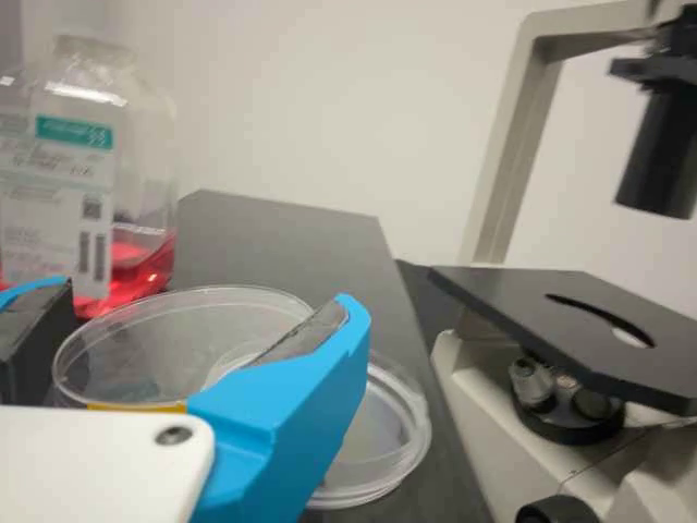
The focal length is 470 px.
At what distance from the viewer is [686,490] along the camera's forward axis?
0.27 m

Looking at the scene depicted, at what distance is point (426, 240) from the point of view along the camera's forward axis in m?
1.14

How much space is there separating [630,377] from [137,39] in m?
1.13

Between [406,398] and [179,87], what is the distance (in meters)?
1.04

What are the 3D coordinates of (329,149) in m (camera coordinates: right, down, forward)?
(-0.046, -0.254, 1.087)

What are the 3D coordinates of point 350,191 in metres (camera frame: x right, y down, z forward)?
(0.002, -0.163, 1.114)

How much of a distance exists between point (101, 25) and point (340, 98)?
1.757ft

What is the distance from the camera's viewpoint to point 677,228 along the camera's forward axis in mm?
1068

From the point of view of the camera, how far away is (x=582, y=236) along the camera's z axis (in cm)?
108.5

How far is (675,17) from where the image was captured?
0.917 feet

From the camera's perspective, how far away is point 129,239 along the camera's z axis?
0.854 feet

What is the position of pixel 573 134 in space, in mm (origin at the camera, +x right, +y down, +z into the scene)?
(480, -270, 1026)

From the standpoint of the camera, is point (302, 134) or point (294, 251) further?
point (302, 134)

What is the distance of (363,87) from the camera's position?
3.438ft

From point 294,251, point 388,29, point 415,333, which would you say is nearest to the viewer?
point 415,333

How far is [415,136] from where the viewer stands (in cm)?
107.3

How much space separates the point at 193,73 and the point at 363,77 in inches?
14.74

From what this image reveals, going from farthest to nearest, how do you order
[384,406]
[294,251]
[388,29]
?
[388,29] → [294,251] → [384,406]

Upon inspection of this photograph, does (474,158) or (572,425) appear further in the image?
(474,158)

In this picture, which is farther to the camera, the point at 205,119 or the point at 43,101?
the point at 205,119

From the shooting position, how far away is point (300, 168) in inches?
43.39

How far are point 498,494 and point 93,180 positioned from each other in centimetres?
34.5

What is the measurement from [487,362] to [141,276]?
0.978ft
